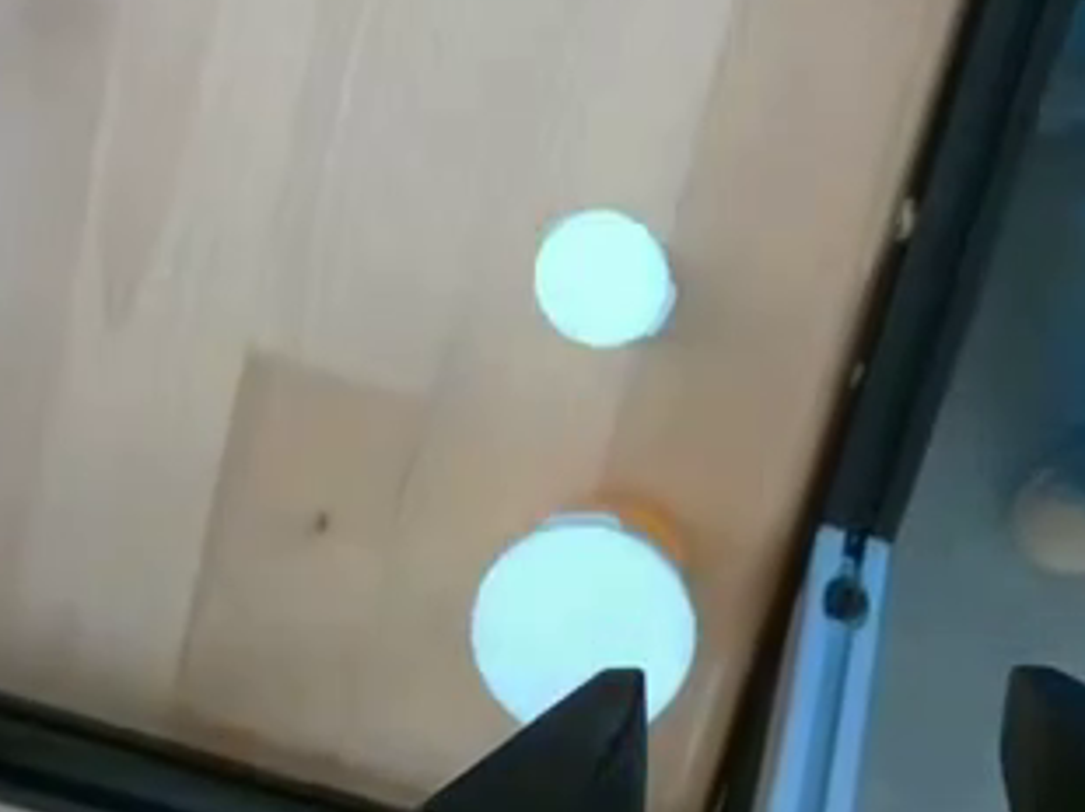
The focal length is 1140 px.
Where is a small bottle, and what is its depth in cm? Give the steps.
Location: (603, 278)
Opposite edges: (533, 278), (673, 278)
Size in pixels = 673 - 533 = 140 px
Actual size ≈ 2.7 cm
Depth = focal length * actual size / size in pixels = 1140 * 2.7 / 140 = 22.0 cm
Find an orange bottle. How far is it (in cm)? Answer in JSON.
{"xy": [589, 617], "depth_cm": 22.8}
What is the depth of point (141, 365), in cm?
28.7
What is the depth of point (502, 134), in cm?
27.6
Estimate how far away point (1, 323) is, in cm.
28.5
